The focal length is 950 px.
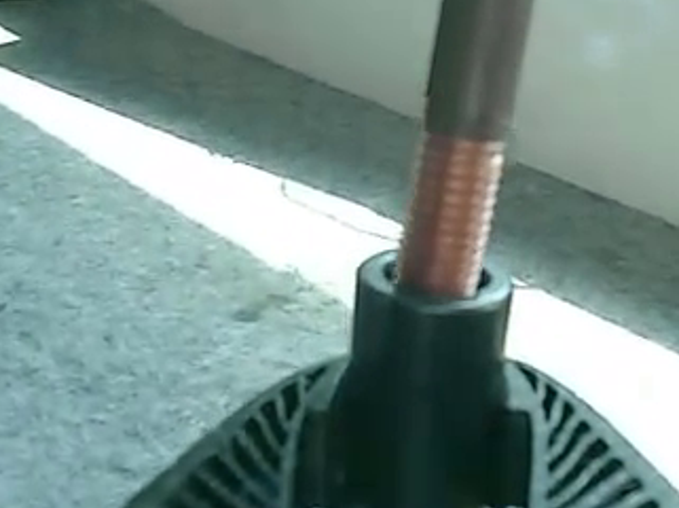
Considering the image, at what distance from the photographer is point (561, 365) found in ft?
1.26

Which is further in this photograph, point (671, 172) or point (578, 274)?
point (671, 172)

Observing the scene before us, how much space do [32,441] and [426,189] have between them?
0.854ft

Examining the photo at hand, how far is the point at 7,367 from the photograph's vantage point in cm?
36.6

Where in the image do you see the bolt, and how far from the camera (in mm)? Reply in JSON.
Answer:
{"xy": [481, 51], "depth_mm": 100}

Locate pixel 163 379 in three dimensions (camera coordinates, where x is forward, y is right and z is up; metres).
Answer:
(0.363, -0.063, -0.045)

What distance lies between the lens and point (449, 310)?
10.6 centimetres

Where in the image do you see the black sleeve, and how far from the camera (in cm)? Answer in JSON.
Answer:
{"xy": [430, 329], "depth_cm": 10.7}

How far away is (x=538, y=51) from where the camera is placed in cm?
53.4

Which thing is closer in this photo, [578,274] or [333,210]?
[578,274]

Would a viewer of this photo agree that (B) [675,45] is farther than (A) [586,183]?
No

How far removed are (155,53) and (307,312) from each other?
1.065 feet

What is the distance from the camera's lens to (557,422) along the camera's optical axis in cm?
11.0

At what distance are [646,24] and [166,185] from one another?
0.864ft

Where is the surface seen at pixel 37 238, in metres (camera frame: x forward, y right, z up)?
(0.444, -0.131, 0.008)

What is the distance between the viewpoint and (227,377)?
0.36 m

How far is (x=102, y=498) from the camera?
311 millimetres

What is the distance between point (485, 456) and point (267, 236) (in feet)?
1.15

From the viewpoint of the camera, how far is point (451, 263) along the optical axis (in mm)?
107
